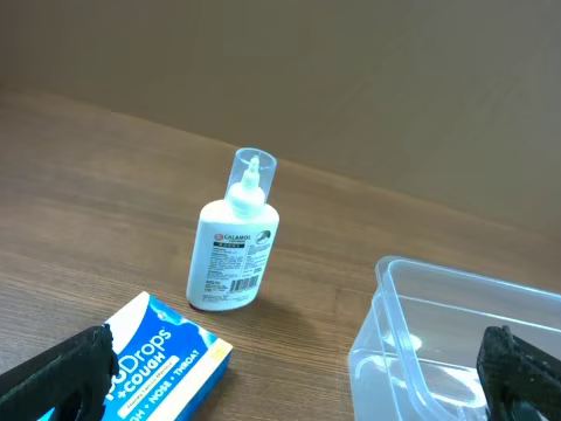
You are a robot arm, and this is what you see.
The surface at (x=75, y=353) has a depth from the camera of 3.2 inches.
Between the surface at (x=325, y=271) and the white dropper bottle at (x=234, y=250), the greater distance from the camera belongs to the surface at (x=325, y=271).
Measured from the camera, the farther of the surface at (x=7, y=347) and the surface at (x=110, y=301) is the surface at (x=110, y=301).
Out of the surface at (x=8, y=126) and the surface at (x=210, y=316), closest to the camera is the surface at (x=210, y=316).
